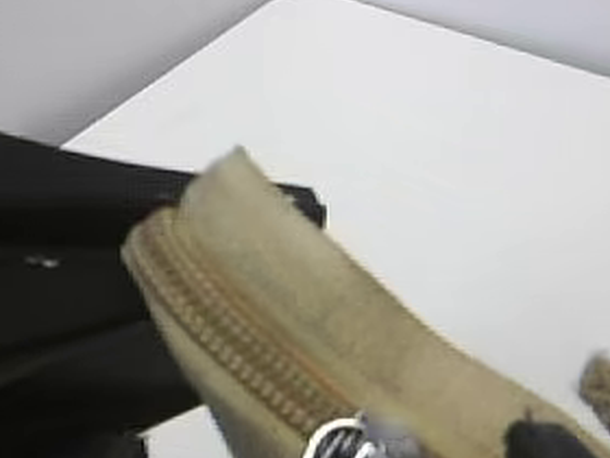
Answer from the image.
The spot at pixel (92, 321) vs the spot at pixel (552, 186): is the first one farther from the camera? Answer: No.
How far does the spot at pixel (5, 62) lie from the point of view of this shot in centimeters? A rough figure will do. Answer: 69 cm.
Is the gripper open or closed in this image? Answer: The state of the gripper cannot be determined with certainty from this image.
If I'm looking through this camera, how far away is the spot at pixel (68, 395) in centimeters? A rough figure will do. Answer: 15 cm.
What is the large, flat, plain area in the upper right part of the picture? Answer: It appears to be a white tabletop.
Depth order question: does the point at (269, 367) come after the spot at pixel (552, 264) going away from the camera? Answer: No.
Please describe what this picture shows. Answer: The picture shows a close view of a tan, fabric-like item with a ribbed brown band along it, in front of a plain white surface and a black object at the left.
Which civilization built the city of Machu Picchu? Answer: Machu Picchu was built by the Inca civilization.
